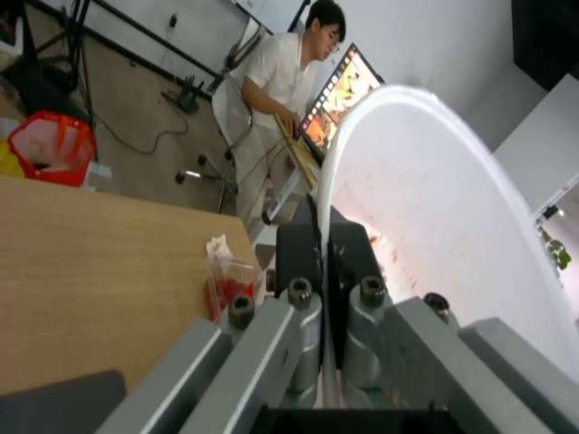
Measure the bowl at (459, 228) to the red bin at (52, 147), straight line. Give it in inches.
60 in.
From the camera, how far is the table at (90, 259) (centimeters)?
49 cm.
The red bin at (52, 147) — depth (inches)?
48 in.
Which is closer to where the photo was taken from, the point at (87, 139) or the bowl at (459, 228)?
The bowl at (459, 228).
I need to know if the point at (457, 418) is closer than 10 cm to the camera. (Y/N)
Y.
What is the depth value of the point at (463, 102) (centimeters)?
455 cm.
